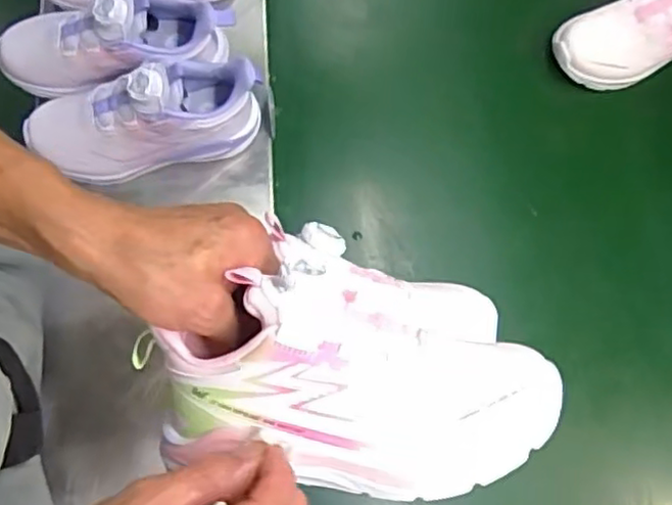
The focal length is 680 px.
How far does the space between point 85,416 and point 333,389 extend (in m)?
0.384

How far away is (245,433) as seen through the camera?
0.344m

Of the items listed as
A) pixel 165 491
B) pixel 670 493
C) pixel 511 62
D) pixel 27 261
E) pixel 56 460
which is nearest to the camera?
pixel 165 491

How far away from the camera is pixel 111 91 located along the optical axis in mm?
606

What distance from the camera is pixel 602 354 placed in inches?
28.03

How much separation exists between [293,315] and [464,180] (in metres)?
0.451

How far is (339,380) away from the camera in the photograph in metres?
0.338

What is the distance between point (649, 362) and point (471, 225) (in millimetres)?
222

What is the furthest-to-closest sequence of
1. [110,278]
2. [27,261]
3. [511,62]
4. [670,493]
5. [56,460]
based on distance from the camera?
[511,62] > [670,493] > [56,460] > [27,261] > [110,278]

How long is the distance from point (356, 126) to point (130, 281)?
460mm

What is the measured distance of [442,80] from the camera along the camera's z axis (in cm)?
76.3

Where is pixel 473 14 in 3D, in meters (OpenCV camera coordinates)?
(0.153, -0.268, 0.780)

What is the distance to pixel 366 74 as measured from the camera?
0.767 m

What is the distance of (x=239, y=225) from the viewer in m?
0.361

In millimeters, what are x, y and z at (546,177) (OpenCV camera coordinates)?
(227, -82, 761)

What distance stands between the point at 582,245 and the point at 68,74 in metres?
0.555

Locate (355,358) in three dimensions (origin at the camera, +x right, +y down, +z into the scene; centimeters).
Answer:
(0.9, 5.3, 34.3)

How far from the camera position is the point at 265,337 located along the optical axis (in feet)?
1.106

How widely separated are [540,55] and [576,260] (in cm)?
23.0

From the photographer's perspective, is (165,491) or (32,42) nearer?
(165,491)

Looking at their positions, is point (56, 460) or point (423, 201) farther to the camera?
point (423, 201)

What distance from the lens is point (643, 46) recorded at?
74.2 cm

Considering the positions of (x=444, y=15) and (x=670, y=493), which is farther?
(x=444, y=15)
